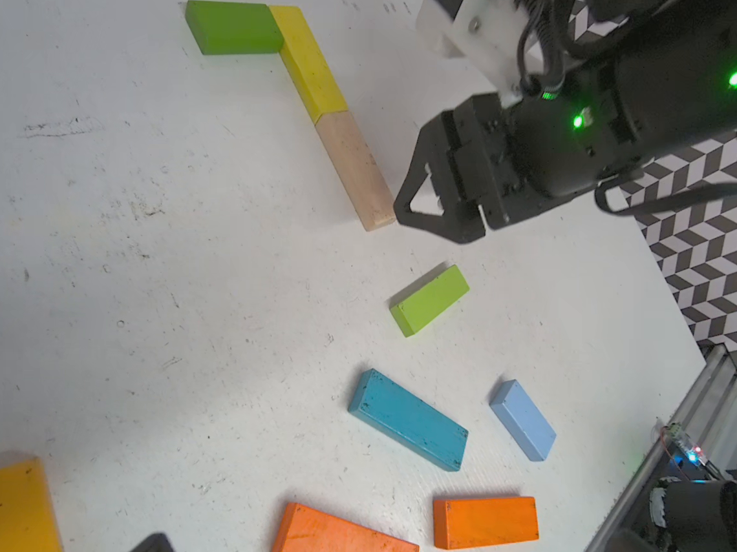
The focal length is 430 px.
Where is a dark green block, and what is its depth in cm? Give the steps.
Pixel: (234, 27)
Endpoints: (189, 28), (278, 28)
Size in pixels = 278 - 189 = 89 px
Real size ≈ 6.6 cm
Depth = focal length × real size / size in pixels = 430 × 6.6 / 89 = 31.9 cm
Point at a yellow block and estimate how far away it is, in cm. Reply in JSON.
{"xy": [309, 62], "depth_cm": 34.4}
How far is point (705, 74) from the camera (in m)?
0.163
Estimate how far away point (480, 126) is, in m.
0.224
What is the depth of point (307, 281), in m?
0.302
